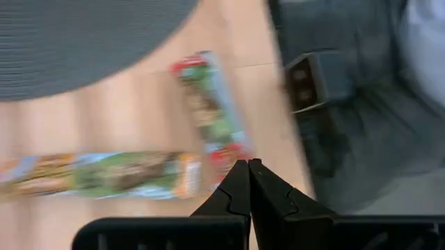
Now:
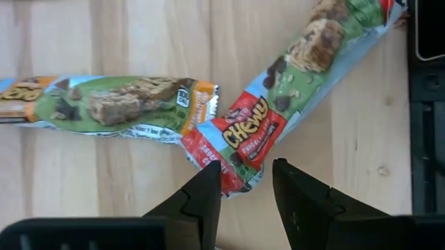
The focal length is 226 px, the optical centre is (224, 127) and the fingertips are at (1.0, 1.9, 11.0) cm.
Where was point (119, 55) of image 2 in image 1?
[104, 133]
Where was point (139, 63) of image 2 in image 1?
[119, 137]
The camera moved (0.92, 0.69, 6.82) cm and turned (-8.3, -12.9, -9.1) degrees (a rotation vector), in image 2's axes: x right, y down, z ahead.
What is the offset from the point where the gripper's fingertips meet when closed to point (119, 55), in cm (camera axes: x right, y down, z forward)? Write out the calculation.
In image 1: (104, 133)
Lens distortion: small
Corrected for the turn = (104, 133) rotated by (8.3, 12.9, 9.1) degrees = (165, 87)
Disparity in x = 165 - 119 = 46 px
Pixels from centre = 165 - 224 = -59 px
Depth = (focal length * move right - pixels from centre * move ahead) / disparity = (226 * 0.92 - (-59) * 6.82) / 46 = (207.92 - (-402.38)) / 46 = 610.3 / 46 = 13.3 cm
Right of the camera = (x - centre x) * depth / focal length = (119 - 224) * 13.3 / 226 = -6.2 cm
Down from the camera = (y - centre y) * depth / focal length = (55 - 127) * 13.3 / 226 = -4.2 cm
From the fingertips = (right, down, depth) - fingertips = (-6.2, -4.2, 13.3) - (1.0, 1.9, 11.0) = (-7.2, -6.1, 2.3) cm
Between the fingers? no
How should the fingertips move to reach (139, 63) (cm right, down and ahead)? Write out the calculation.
In image 1: (119, 137)
Lens distortion: small
Corrected for the turn = (119, 137) rotated by (8.3, 12.9, 9.1) degrees = (177, 93)
Disparity in x = 177 - 139 = 38 px
Pixels from centre = 177 - 224 = -47 px
Depth = (focal length * move right - pixels from centre * move ahead) / disparity = (226 * 0.92 - (-47) * 6.82) / 38 = (207.92 - (-320.54)) / 38 = 528.46 / 38 = 13.9 cm
Right of the camera = (x - centre x) * depth / focal length = (139 - 224) * 13.9 / 226 = -5.2 cm
Down from the camera = (y - centre y) * depth / focal length = (63 - 127) * 13.9 / 226 = -3.9 cm
From the fingertips = (right, down, depth) - fingertips = (-5.2, -3.9, 13.9) - (1.0, 1.9, 11.0) = (-6.2, -5.8, 2.9) cm
Between the fingers? no
